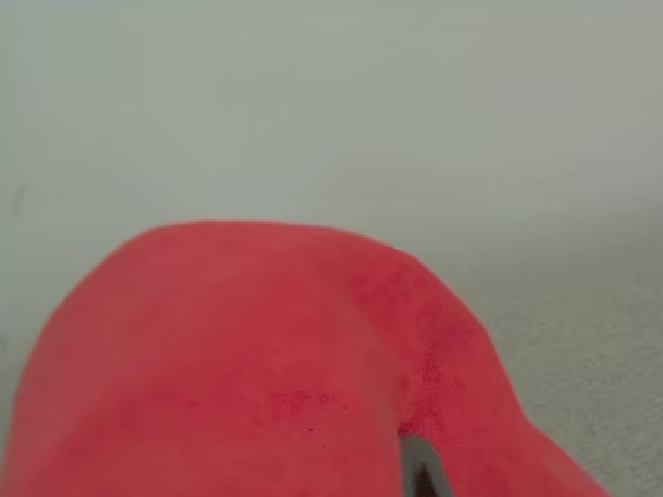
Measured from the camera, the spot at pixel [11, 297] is 40.7cm away.
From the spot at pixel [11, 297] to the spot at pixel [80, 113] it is 11.3cm.
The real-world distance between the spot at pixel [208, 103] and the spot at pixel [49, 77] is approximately 7.2cm.
